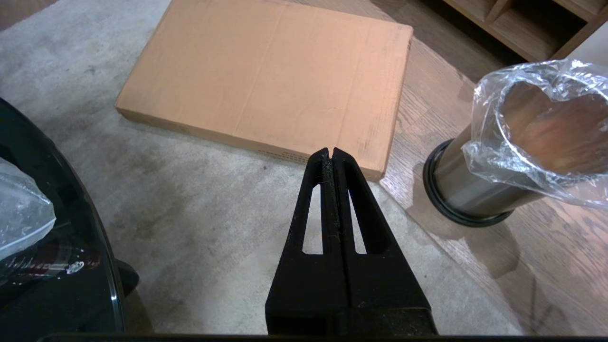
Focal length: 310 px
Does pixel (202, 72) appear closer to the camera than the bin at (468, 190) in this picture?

No.

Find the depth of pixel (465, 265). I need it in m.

0.72 m.

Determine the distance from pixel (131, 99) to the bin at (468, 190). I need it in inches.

33 in.

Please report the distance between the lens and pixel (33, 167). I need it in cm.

33 cm.

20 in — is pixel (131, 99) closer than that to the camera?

No.

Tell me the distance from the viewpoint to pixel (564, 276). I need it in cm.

71 cm.

